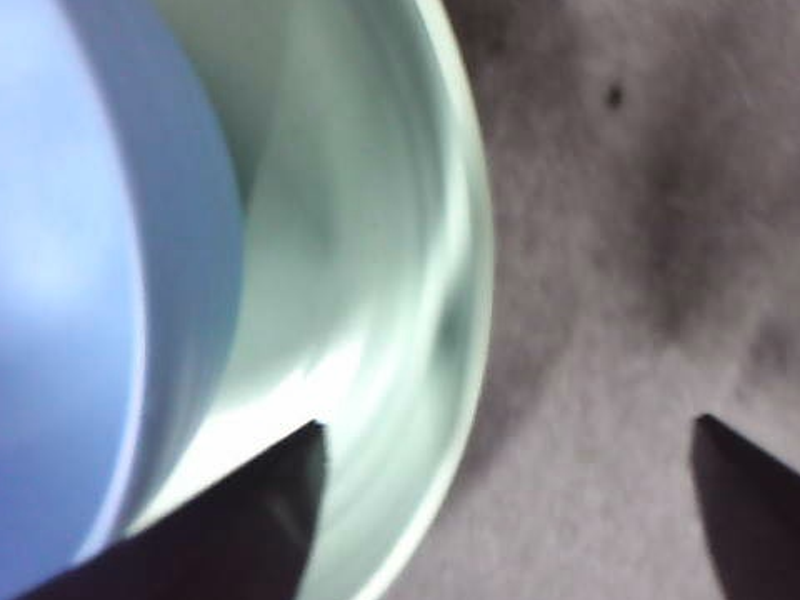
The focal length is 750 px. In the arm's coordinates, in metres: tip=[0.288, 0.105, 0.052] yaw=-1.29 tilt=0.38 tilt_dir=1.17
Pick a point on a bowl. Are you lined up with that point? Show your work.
Bowl: at (45, 282)
Spot straight below the gripper: (552, 392)
Error right in the image ≈ -0.114 m
Error up in the image ≈ 0.017 m
Image right, in the arm's axes = (cos(yaw), sin(yaw)) = (cos(-1.29), sin(-1.29)) = (0.277, -0.961)
Image up, in the arm's axes = (-sin(yaw), cos(yaw)) = (0.961, 0.277)
Move = error right × image right + error up × image up = -0.114 × (0.277, -0.961) + 0.017 × (0.961, 0.277) = (-0.015, 0.114) m
Goal = tip + move = (0.288, 0.105) + (-0.015, 0.114) = (0.273, 0.219) m
Length of the move = √((-0.015)² + 0.114²) = 0.115 m
Lined up (within 0.02 m)? 0.115 ≥ 0.02, so no
